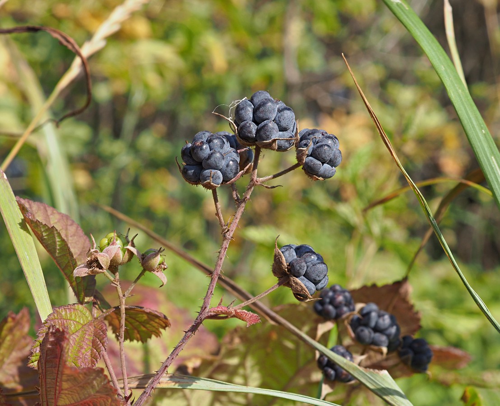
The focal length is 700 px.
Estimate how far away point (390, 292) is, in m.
0.234
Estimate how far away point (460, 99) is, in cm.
18.4
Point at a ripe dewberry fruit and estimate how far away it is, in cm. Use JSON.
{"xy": [265, 122], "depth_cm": 17.3}
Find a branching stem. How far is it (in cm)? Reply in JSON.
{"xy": [211, 286], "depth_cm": 16.9}
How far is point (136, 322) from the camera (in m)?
0.190
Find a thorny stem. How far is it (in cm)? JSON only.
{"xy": [122, 332], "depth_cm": 17.3}
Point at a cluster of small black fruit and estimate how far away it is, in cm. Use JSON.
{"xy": [368, 332], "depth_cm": 20.9}
